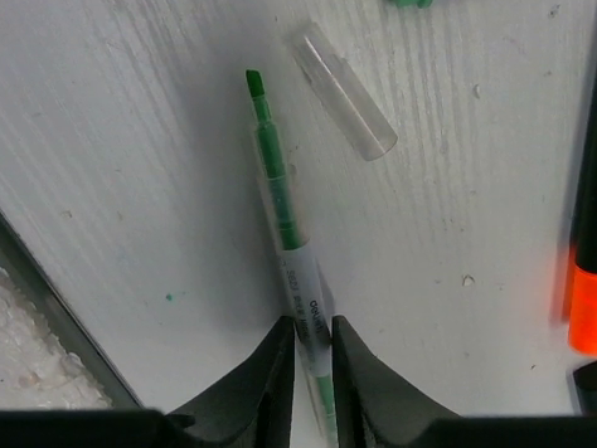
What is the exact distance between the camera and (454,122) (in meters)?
0.125

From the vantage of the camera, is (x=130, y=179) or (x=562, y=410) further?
(x=562, y=410)

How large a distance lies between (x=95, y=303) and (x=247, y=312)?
4.4cm

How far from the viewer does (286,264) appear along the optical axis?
0.447 feet

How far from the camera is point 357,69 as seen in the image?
0.117 meters

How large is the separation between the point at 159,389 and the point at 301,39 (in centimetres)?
11.8

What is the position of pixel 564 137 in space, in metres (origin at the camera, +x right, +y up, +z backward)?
(0.070, 0.023, -0.128)

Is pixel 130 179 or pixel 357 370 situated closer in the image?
pixel 357 370

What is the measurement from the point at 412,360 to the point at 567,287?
2.16 inches

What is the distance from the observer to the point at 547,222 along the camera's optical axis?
14.1 cm

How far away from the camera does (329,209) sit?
134 mm

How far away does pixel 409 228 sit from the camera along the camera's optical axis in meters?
0.139

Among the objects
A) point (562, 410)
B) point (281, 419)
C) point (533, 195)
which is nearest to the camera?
point (281, 419)

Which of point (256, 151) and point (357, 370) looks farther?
point (256, 151)

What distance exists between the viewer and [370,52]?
11.5 cm

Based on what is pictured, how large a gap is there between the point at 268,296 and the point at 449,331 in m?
0.061

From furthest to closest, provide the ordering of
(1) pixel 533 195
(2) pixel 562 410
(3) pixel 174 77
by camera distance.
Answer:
1. (2) pixel 562 410
2. (1) pixel 533 195
3. (3) pixel 174 77

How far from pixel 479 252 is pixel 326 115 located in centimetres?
6.2

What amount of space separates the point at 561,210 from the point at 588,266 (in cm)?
1.7

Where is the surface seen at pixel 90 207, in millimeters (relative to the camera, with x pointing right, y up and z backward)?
(-53, 4, -129)

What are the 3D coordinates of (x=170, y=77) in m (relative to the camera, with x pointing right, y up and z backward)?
(-0.029, 0.033, -0.115)

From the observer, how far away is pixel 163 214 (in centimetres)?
13.2

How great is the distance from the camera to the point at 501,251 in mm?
145
